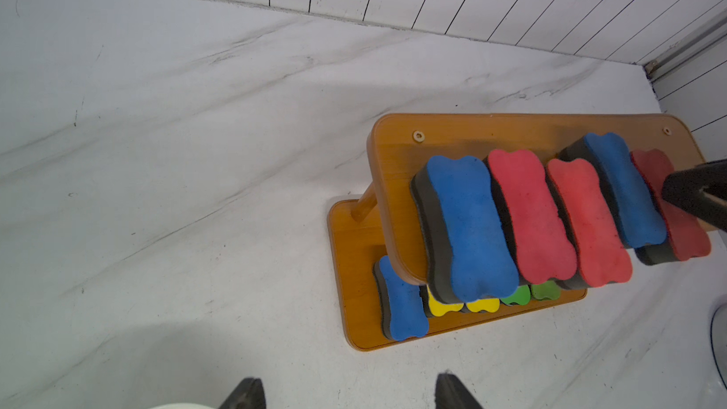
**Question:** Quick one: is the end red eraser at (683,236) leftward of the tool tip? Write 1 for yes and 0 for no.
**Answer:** 0

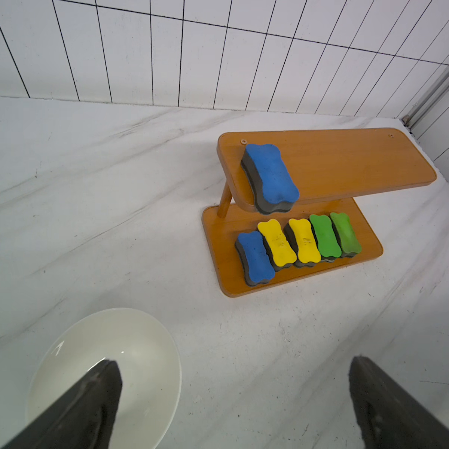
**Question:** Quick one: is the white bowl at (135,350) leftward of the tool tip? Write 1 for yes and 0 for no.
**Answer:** 1

